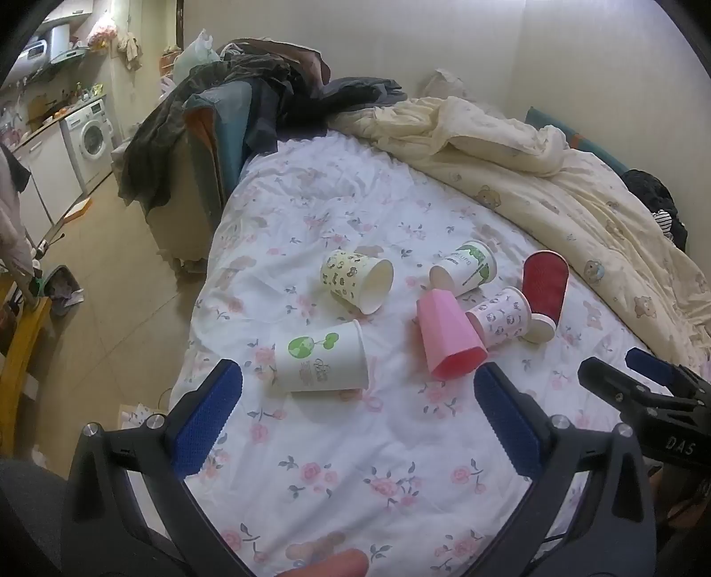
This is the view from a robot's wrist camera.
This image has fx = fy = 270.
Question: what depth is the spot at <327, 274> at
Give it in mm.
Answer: 335 mm

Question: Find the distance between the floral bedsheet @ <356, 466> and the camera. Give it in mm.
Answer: 211 mm

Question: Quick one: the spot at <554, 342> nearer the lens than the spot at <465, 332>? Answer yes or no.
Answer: no

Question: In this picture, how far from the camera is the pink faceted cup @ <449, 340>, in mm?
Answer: 266 mm

